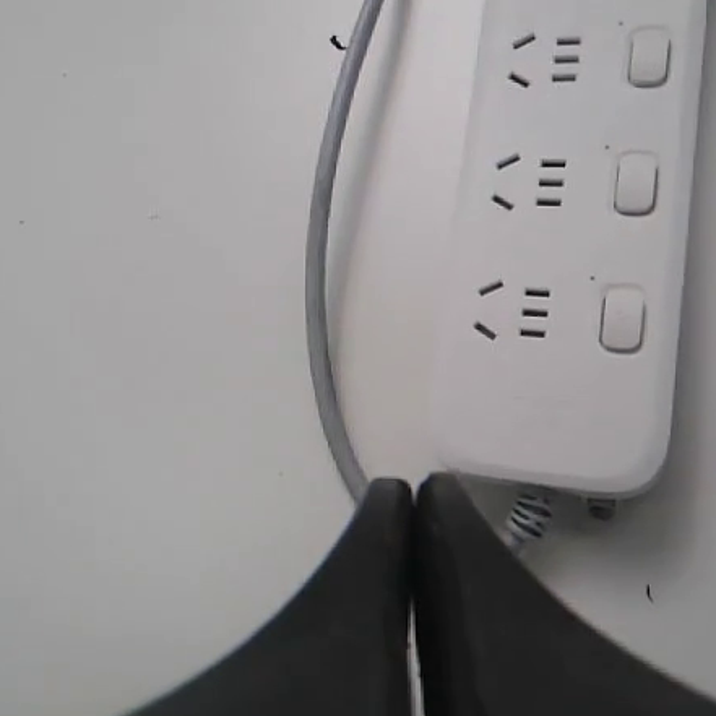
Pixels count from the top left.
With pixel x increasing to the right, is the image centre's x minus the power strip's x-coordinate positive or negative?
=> negative
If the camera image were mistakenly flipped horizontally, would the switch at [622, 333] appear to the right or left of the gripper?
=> left
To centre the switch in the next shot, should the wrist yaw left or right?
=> right
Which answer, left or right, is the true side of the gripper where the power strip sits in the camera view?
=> right
